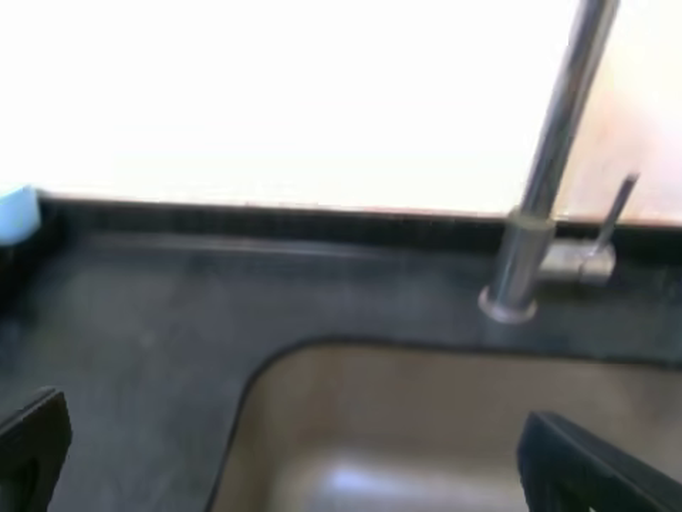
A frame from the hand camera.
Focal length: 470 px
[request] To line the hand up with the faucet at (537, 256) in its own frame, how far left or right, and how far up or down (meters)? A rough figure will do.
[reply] Move the gripper 0.19 m right and 0.10 m down.
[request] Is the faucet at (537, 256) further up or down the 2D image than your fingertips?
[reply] The faucet at (537, 256) is further up in the 2D image.
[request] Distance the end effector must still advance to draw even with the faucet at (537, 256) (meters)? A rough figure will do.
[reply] Something like 0.26 m.
